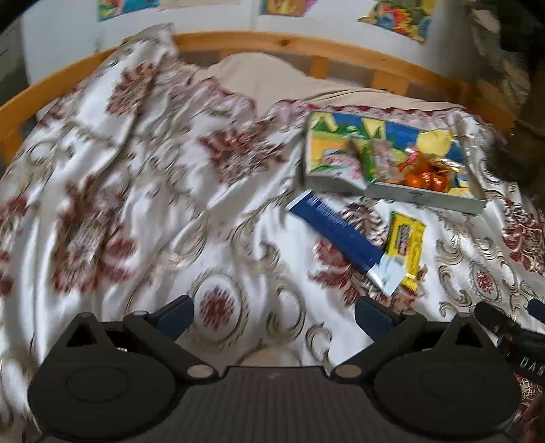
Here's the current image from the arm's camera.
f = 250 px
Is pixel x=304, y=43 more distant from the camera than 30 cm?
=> Yes
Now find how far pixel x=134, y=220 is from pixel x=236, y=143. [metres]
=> Close to 0.219 m.
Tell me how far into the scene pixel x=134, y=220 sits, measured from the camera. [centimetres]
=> Close to 27.9 cm.
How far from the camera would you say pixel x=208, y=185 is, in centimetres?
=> Its depth is about 33.4 cm.
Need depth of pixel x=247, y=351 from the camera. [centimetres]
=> About 20.8 cm.
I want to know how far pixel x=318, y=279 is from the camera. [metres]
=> I'd say 0.281 m.
